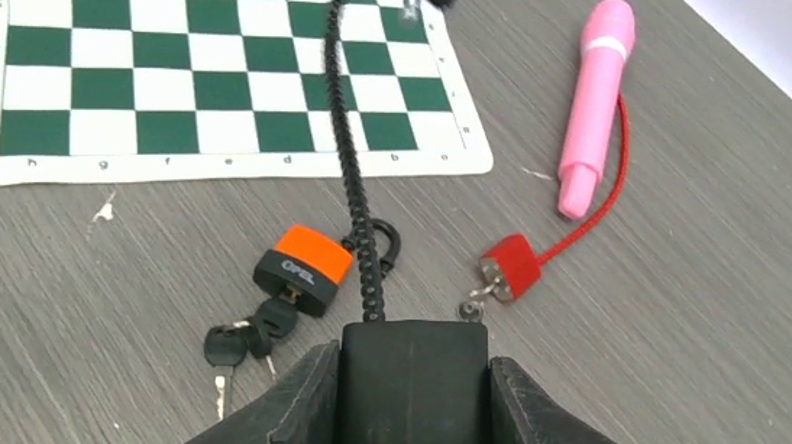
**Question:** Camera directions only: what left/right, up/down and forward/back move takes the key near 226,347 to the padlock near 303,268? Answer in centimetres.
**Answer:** 3.8 cm to the right / 4.3 cm up / 1.6 cm forward

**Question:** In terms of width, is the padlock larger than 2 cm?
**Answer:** yes

